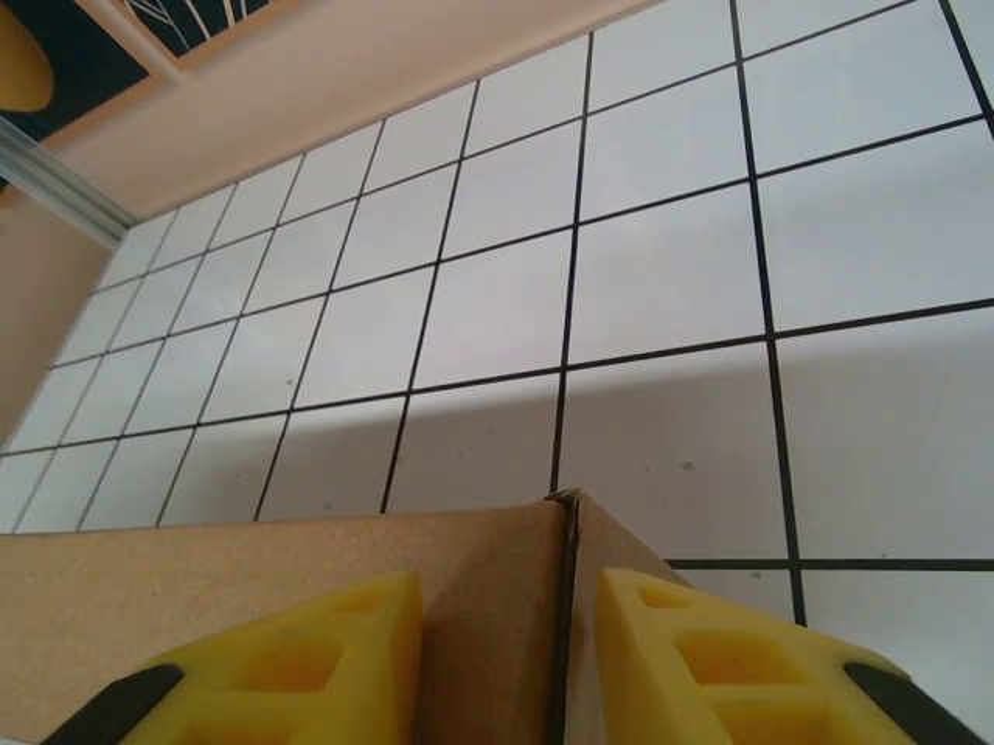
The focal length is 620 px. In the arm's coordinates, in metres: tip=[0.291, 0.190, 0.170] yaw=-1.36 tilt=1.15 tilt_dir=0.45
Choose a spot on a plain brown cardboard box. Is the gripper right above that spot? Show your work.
Plain brown cardboard box: at (101, 601)
Spot straight below the gripper: (510, 605)
Offset right in the picture ≈ -0.107 m
Offset up in the picture ≈ 0.016 m
Picture right, in the arm's axes = (cos(yaw), sin(yaw)) = (cos(-1.36), sin(-1.36)) = (0.209, -0.978)
Picture up, in the arm's axes = (-sin(yaw), cos(yaw)) = (0.978, 0.209)
Move = offset right × picture right + offset up × picture up = -0.107 × (0.209, -0.978) + 0.016 × (0.978, 0.209) = (-0.007, 0.108) m
New position = tip + move = (0.291, 0.190) + (-0.007, 0.108) = (0.284, 0.298) m
Length of the move = √((-0.007)² + 0.108²) = 0.108 m
Lined up (within 0.02 m)? 0.108 ≥ 0.02, so no
